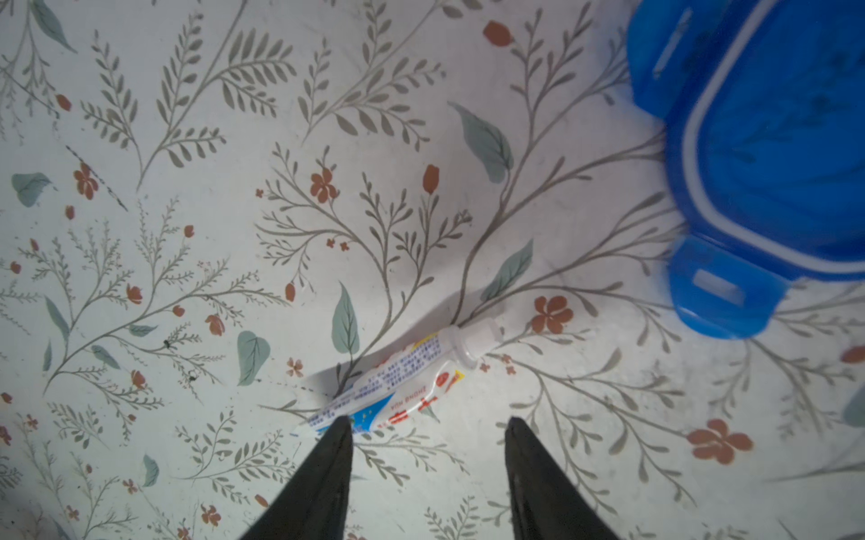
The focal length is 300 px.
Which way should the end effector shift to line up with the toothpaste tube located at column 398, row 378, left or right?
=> left
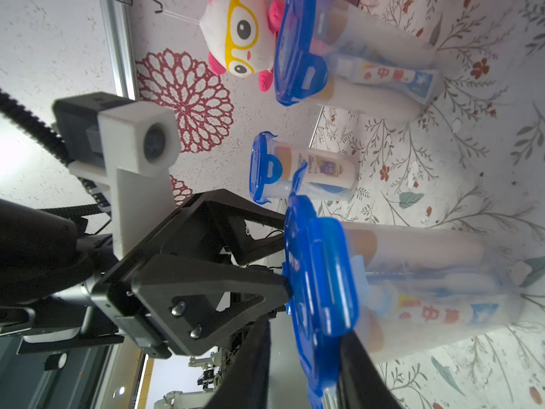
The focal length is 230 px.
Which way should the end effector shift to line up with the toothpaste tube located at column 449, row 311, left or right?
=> right
